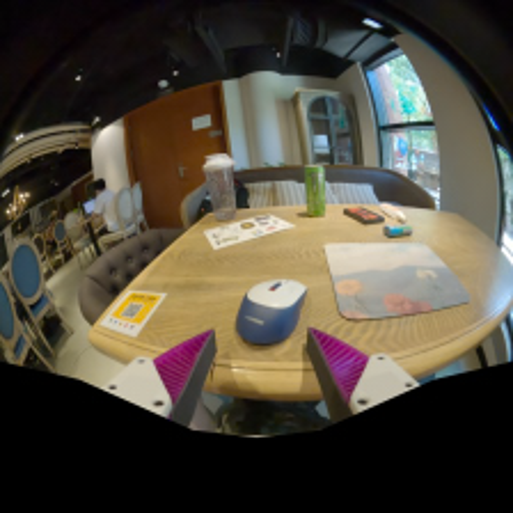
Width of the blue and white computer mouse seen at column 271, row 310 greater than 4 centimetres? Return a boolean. true
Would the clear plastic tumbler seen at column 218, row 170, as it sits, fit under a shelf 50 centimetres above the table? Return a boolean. true
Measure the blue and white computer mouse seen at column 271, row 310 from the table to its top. 3.5 centimetres
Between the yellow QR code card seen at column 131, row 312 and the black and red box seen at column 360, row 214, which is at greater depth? the black and red box
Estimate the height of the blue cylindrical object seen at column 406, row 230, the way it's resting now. 1.7 centimetres
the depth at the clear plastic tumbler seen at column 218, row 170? 55.5 centimetres
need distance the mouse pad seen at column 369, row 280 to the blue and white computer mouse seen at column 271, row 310 17.1 centimetres
